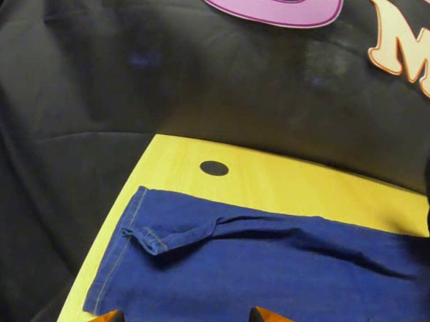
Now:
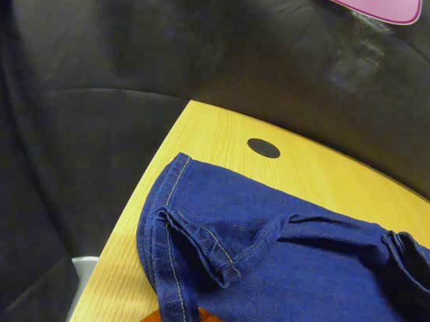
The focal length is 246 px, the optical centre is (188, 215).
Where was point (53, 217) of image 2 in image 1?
[57, 246]
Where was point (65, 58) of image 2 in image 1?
[46, 110]
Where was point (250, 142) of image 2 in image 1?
[202, 165]
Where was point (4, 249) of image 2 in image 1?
[18, 276]
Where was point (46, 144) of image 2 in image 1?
[43, 184]
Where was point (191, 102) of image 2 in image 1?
[156, 136]
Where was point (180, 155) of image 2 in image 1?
[140, 188]
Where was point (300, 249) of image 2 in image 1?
[234, 243]
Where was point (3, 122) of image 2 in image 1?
[3, 168]
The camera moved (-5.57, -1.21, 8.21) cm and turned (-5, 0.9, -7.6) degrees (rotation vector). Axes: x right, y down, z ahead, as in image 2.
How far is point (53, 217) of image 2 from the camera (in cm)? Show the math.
Same point in image 1: (57, 246)
Lens distortion: too large to triangulate
Depth by eye ~ 60.4 cm
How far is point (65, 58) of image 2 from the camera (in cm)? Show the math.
Same point in image 1: (46, 110)
Lens distortion: too large to triangulate
Depth by eye ~ 32.4 cm
